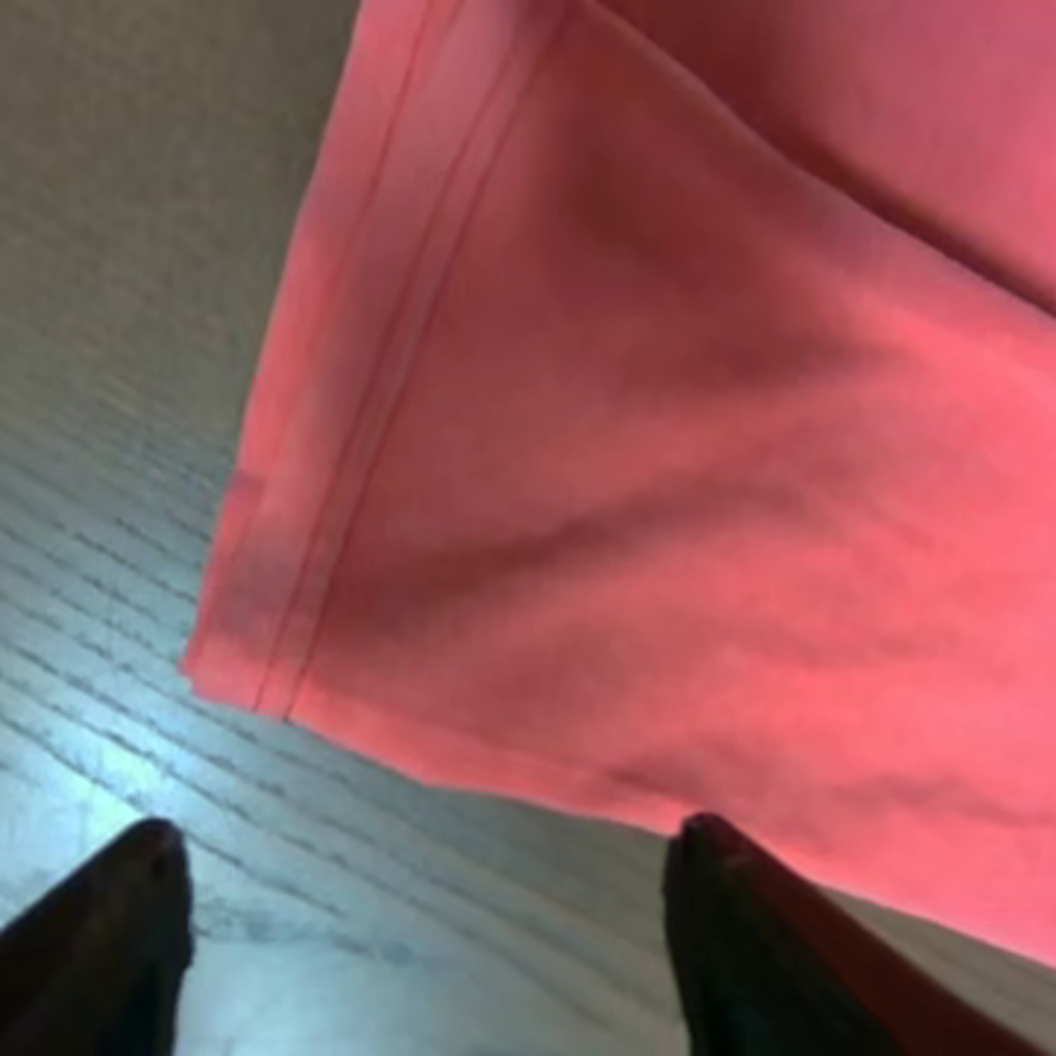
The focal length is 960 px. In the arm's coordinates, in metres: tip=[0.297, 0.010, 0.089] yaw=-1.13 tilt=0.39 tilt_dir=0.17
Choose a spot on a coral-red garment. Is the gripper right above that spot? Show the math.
Coral-red garment: pixel (796, 511)
Where the gripper would land: (370, 651)
Gap right in the image ≈ 0.090 m
Gap up in the image ≈ 0.029 m
Image right, in the arm's axes = (cos(yaw), sin(yaw)) = (cos(-1.13), sin(-1.13)) = (0.427, -0.904)
Image up, in the arm's axes = (-sin(yaw), cos(yaw)) = (0.904, 0.427)
Move = gap right * image right + gap up * image up = 0.090 * (0.427, -0.904) + 0.029 * (0.904, 0.427) = (0.065, -0.069) m
Target = tip + move = (0.297, 0.010) + (0.065, -0.069) = (0.362, -0.059) m
Distance to move = sqrt(0.065^2 + (-0.069)^2) = 0.095 m
Lined up (within 0.02 m)? 0.095 >= 0.02, so no
